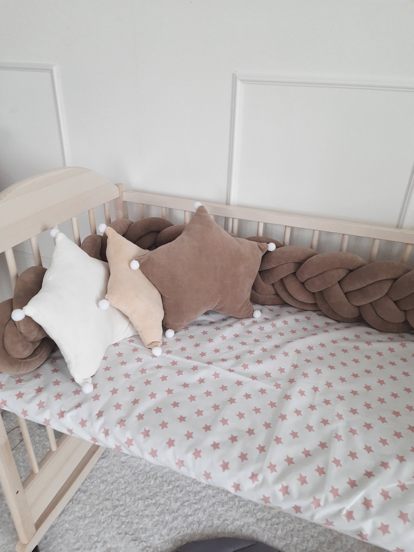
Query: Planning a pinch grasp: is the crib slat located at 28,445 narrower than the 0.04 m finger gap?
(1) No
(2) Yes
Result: (2) Yes
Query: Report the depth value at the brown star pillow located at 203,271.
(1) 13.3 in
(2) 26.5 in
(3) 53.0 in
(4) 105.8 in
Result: (3) 53.0 in
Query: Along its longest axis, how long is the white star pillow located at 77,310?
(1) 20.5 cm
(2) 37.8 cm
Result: (2) 37.8 cm
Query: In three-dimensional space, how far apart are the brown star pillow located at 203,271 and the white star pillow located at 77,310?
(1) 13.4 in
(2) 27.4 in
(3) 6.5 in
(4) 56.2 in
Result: (1) 13.4 in
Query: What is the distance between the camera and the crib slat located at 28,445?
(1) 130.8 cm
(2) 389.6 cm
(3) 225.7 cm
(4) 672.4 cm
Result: (1) 130.8 cm
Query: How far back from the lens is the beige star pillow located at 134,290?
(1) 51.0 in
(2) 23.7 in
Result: (1) 51.0 in
